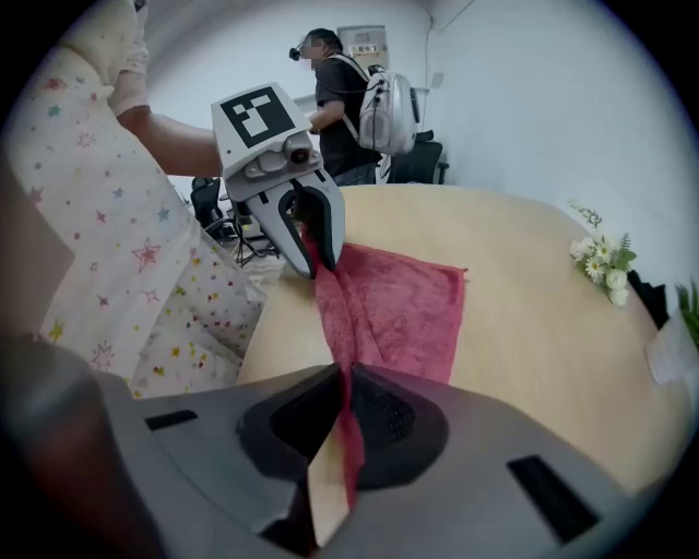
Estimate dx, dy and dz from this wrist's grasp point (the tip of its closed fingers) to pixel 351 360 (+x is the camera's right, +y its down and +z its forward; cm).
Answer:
(0.9, 0.7, 1.5)

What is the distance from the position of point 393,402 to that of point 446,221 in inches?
12.27

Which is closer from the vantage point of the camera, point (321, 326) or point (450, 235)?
point (321, 326)

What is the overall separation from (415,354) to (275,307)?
14.4 centimetres

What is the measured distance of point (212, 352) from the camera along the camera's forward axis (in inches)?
5.42

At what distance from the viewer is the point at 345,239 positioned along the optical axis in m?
0.25

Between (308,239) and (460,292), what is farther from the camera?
(308,239)

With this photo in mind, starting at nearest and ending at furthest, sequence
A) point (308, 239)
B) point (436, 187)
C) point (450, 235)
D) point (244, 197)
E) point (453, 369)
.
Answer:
point (453, 369)
point (244, 197)
point (308, 239)
point (450, 235)
point (436, 187)

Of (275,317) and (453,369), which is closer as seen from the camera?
(453,369)

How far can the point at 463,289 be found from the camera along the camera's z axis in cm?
15.7

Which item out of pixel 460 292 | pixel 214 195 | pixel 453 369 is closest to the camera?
pixel 453 369

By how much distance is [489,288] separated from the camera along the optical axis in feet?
0.51

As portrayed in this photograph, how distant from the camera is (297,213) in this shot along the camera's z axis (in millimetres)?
191

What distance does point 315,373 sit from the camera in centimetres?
9.1

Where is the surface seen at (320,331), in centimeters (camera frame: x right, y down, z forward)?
(-2.5, 4.3, 14.4)

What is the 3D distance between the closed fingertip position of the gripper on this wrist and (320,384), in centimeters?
2.5

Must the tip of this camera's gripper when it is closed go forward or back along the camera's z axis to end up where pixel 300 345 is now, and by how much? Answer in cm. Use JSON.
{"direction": "forward", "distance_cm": 2.9}

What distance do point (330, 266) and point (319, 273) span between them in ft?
0.04

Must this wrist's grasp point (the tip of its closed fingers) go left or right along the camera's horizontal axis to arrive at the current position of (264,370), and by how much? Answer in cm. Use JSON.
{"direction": "left", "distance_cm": 6.3}

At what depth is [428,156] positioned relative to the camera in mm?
1234

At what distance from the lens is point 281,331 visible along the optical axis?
0.482 feet

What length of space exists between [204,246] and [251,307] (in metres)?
0.09

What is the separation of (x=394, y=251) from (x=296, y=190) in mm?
142

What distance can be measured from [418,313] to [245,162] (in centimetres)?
20.8

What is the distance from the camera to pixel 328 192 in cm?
16.5

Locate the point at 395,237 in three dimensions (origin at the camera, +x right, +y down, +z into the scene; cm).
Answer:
(7.3, -7.0, 24.0)

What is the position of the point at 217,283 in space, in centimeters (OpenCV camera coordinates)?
(-13.4, 0.0, 14.4)
